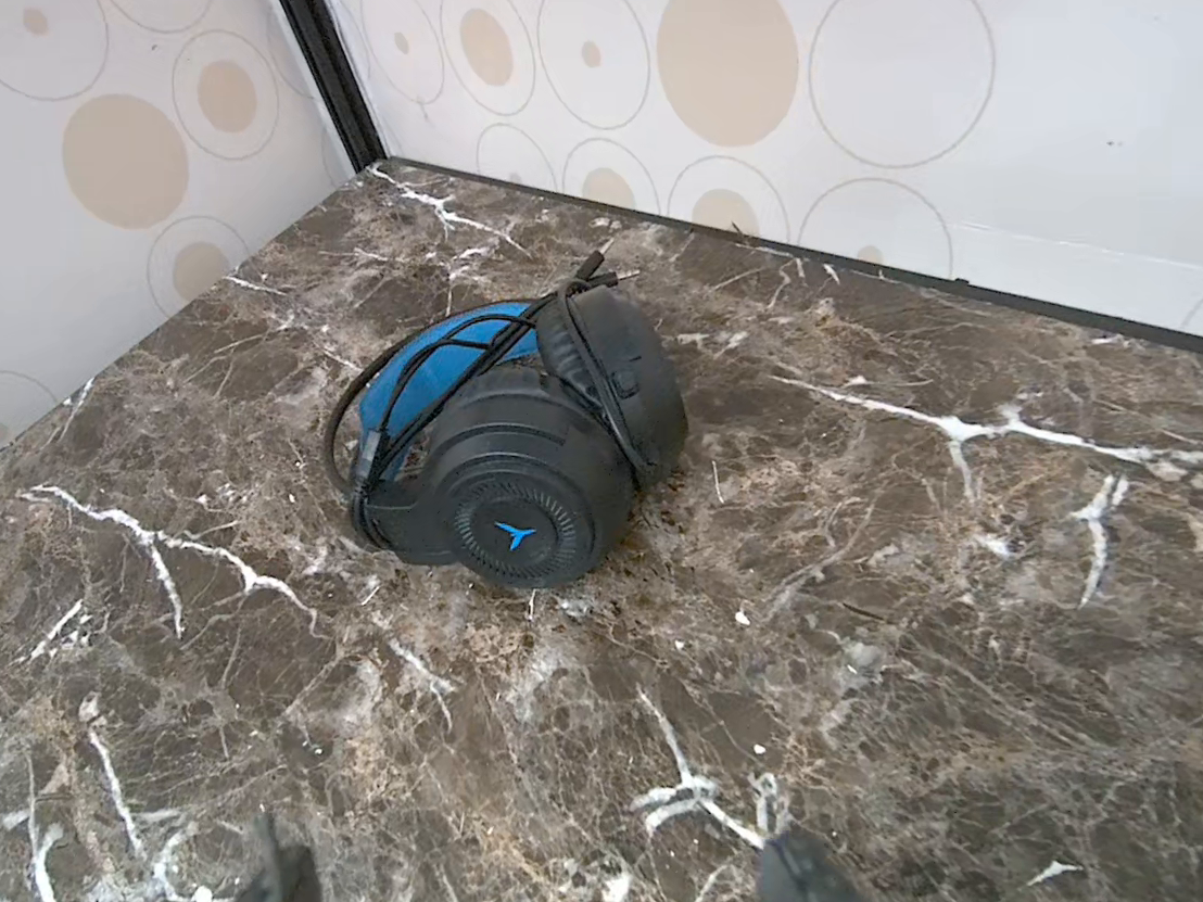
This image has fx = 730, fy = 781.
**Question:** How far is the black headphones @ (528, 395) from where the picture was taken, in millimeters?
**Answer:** 322

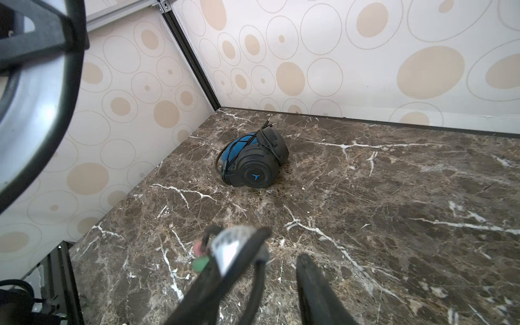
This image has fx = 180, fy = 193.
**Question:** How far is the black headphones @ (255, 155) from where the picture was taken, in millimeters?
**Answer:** 398

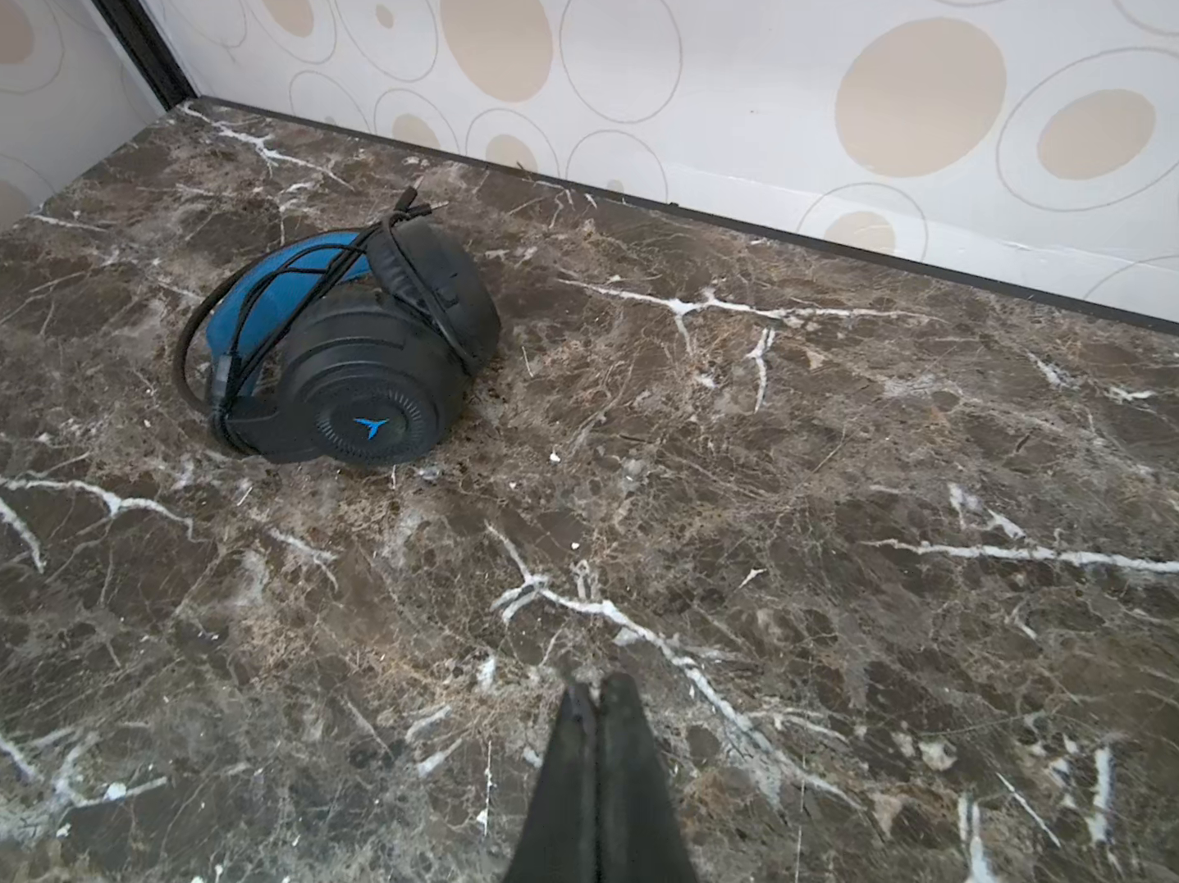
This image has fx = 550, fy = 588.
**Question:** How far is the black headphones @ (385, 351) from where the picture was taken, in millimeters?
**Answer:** 292

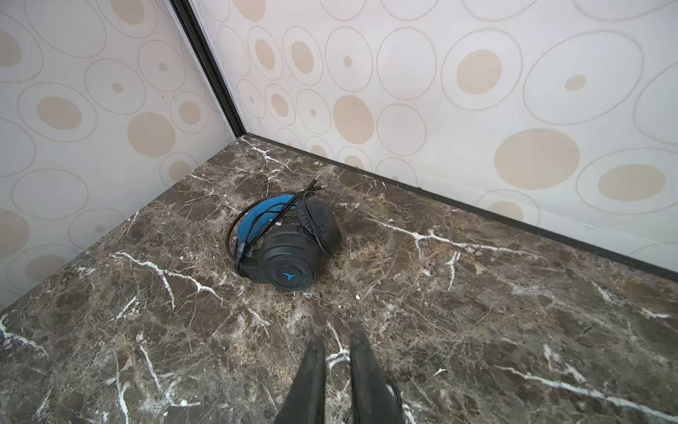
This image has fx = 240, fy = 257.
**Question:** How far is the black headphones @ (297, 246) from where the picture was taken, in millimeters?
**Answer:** 331

